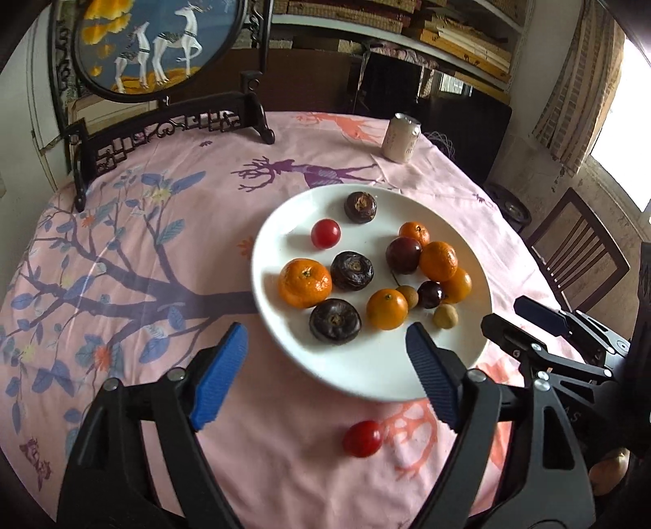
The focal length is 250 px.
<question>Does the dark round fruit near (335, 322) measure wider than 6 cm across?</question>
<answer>no</answer>
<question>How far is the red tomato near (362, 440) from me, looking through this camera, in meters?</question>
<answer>0.14 m</answer>
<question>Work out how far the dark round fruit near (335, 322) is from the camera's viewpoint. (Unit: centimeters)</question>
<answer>19 cm</answer>
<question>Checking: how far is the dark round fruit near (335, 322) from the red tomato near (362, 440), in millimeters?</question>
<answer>95 mm</answer>
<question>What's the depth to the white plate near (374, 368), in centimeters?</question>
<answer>19 cm</answer>
